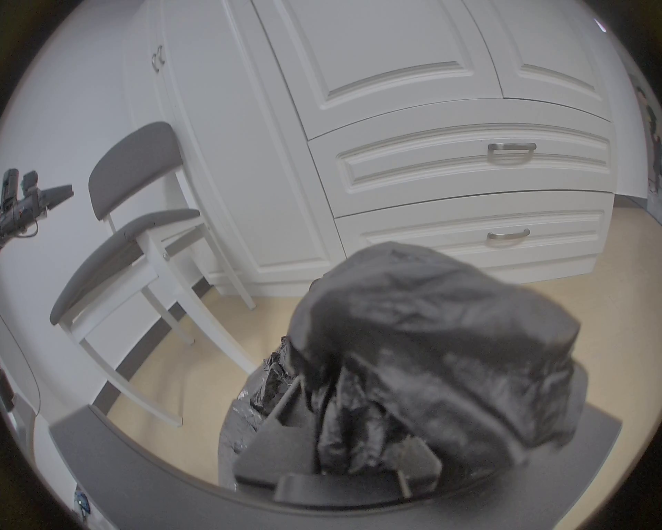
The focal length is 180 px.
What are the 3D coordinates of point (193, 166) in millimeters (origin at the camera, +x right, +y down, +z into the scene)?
(-443, -321, 443)

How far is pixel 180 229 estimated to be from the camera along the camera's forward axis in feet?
1.014

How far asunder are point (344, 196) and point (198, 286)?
3.468ft

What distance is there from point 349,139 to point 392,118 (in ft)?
0.295

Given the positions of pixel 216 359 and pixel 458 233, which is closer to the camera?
pixel 458 233

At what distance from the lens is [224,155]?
1.297ft

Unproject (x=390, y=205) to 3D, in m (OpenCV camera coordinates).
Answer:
(0.127, -0.127, 0.356)

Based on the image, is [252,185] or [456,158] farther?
[252,185]

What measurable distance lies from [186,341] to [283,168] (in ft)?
2.473

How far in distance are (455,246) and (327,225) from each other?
0.308m

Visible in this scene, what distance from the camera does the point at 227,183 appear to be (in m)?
0.446

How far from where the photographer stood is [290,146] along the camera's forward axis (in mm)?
344

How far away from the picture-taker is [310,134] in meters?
0.317

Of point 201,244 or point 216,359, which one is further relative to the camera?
point 201,244

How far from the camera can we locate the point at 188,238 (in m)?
0.494

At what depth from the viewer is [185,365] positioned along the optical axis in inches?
19.57

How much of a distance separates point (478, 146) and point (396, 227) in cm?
23.5

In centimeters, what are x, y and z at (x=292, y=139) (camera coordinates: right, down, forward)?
(-8.2, -27.3, 33.2)

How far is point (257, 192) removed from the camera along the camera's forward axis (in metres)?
0.437

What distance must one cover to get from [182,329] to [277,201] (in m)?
0.652

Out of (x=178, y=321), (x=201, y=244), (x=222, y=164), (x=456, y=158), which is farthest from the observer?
(x=178, y=321)

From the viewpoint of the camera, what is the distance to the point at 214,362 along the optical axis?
485 millimetres

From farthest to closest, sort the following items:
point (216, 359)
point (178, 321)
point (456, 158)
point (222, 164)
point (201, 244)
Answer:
point (178, 321), point (201, 244), point (216, 359), point (222, 164), point (456, 158)
